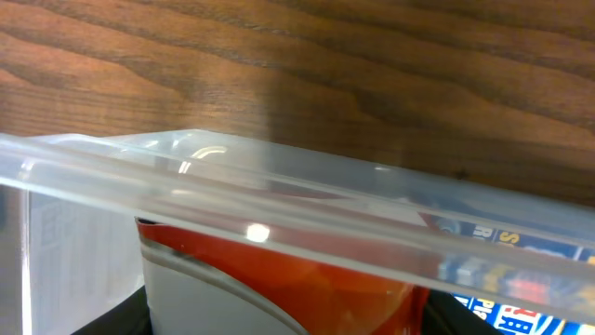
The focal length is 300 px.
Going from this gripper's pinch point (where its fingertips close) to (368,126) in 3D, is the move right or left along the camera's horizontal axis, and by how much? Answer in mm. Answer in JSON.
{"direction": "right", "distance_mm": 32}

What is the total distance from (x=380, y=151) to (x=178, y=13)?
0.109 meters

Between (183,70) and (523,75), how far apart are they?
0.144 meters

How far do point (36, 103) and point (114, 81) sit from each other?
0.155 feet

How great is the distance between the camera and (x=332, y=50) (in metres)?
0.128

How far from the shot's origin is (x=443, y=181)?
13.1cm

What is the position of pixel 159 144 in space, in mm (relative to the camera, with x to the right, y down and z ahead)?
(-66, -10, 146)

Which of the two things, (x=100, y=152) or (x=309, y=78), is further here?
(x=100, y=152)

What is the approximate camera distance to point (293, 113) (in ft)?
0.443

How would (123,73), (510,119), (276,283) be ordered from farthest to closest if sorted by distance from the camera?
(123,73) → (510,119) → (276,283)

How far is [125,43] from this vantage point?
140 mm

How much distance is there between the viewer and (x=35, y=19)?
14.5 cm

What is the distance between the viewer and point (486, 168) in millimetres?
127

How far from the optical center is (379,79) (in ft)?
0.417

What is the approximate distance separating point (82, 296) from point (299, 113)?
0.357ft

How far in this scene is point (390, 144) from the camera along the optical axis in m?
0.131

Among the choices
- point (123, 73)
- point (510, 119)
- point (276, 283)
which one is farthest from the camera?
point (123, 73)

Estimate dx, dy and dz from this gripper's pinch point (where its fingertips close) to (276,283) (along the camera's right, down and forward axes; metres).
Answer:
(-0.003, -0.011, -0.034)

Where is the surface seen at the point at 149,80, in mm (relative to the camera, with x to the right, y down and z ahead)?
(-69, -41, 142)

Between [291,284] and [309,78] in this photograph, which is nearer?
[291,284]

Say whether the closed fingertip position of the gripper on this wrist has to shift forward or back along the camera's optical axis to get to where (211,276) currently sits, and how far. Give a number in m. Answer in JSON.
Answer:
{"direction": "back", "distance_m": 0.033}

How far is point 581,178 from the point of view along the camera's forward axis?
12.3 centimetres

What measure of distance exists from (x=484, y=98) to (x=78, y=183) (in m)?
0.183

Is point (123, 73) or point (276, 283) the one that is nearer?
point (276, 283)

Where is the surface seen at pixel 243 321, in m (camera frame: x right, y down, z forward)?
(-0.011, 0.032, 0.061)

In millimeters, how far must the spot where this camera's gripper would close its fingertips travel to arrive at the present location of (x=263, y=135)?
67

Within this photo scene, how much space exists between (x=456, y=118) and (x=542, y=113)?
0.033 m
